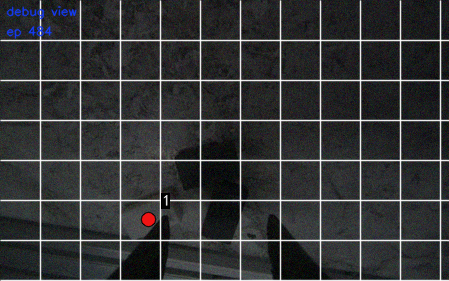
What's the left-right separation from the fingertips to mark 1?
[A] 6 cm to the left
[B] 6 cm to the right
A
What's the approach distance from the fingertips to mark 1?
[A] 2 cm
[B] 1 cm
A
